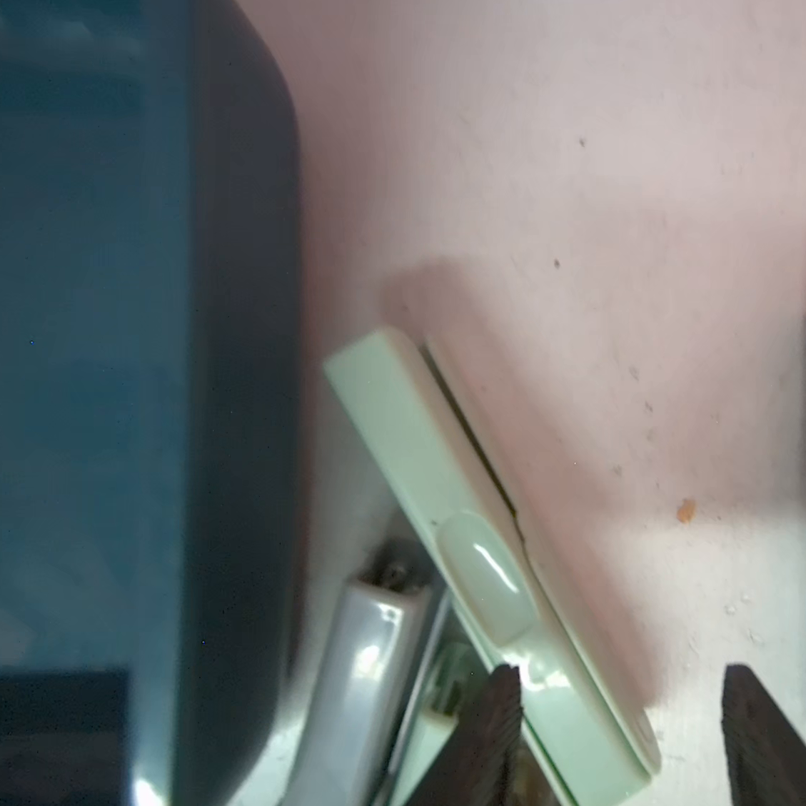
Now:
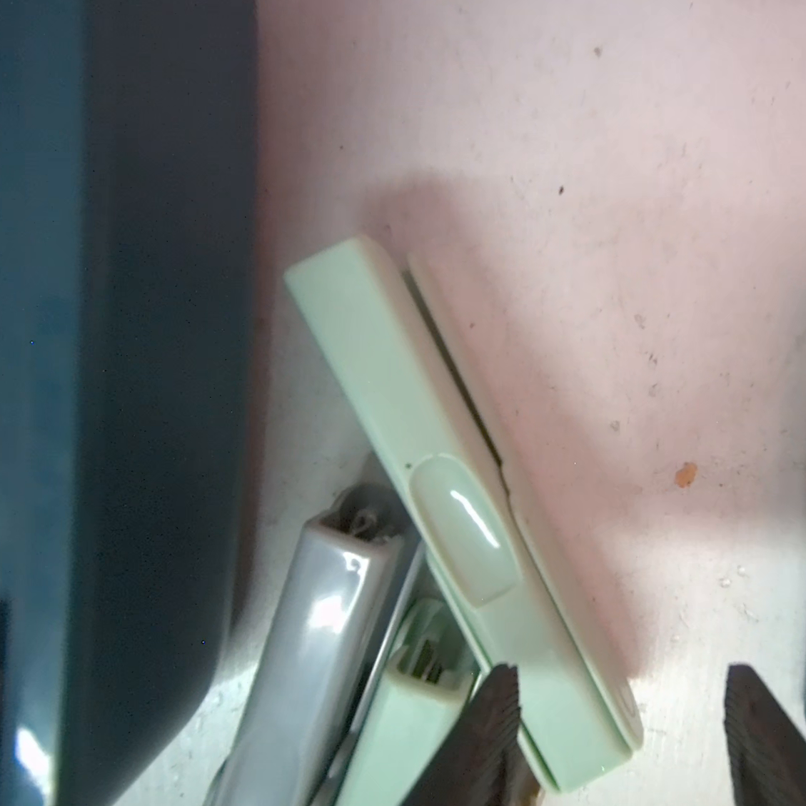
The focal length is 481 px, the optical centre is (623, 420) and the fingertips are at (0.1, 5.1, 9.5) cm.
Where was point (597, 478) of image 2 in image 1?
[604, 520]
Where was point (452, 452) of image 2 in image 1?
[472, 508]
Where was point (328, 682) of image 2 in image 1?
[368, 727]
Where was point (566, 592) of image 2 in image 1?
[580, 627]
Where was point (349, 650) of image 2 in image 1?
[386, 695]
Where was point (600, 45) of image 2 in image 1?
[584, 137]
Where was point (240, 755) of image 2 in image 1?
[293, 798]
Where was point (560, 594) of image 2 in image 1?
[574, 629]
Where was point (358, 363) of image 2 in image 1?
[387, 436]
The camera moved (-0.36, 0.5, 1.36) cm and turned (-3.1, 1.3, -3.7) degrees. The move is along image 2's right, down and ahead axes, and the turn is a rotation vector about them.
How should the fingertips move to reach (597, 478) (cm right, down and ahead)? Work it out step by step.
Same point in image 1: (604, 520)
Lens distortion: small, but non-square pixels can throw off triangulation
Depth ≈ 14.6 cm
Right of the camera = (x − centre x) × depth ÷ focal length = (597 − 623) × 14.6 ÷ 481 = -0.8 cm
Down from the camera = (y − centre y) × depth ÷ focal length = (478 − 420) × 14.6 ÷ 481 = 1.8 cm
Offset = (right, down, depth) − fingertips = (-0.8, 1.8, 14.6) − (0.1, 5.1, 9.5) = (-0.9, -3.3, 5.1) cm
Would closing now pinch that exact spot? no
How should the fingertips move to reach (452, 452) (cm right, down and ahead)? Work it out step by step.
Same point in image 1: (472, 508)
Lens distortion: small, but non-square pixels can throw off triangulation
Depth ≈ 10.8 cm
Right of the camera = (x − centre x) × depth ÷ focal length = (452 − 623) × 10.8 ÷ 481 = -3.8 cm
Down from the camera = (y − centre y) × depth ÷ focal length = (452 − 420) × 10.8 ÷ 481 = 0.7 cm
Offset = (right, down, depth) − fingertips = (-3.8, 0.7, 10.8) − (0.1, 5.1, 9.5) = (-3.9, -4.4, 1.3) cm
Would closing now pinch that exact spot? no
